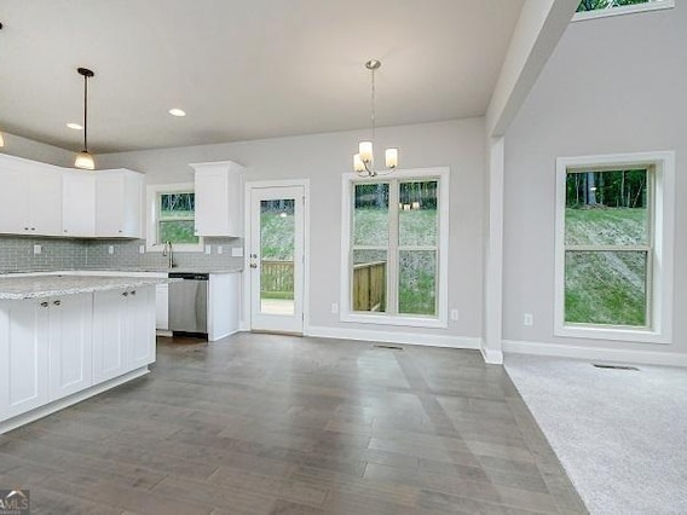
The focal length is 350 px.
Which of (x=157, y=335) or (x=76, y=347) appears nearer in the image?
(x=76, y=347)

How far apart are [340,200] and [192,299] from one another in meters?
2.40

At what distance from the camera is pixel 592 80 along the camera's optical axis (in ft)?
12.7

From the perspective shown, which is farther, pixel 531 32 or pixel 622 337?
pixel 622 337

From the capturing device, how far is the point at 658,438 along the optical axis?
2.26 metres

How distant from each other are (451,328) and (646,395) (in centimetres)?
187

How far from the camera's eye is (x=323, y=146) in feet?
15.7

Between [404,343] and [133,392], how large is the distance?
2.98 meters

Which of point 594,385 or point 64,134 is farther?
point 64,134

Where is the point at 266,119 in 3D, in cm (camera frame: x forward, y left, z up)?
(429, 96, 172)

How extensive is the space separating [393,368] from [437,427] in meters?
1.19

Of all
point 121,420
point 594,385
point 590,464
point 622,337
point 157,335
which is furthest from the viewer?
point 157,335

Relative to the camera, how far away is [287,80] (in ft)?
10.9

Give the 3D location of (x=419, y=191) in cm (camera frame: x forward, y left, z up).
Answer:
(455, -99, 87)

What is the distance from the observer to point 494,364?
144 inches

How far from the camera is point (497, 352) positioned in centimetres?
373

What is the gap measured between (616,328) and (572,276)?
2.37ft

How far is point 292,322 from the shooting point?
4932 mm

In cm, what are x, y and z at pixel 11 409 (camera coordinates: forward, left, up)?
(217, 210, -96)

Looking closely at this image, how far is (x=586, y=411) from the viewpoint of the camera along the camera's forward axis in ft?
8.57

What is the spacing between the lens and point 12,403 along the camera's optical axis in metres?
2.17

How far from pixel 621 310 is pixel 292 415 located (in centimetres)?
390

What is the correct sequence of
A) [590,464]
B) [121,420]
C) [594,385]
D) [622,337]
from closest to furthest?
[590,464] < [121,420] < [594,385] < [622,337]
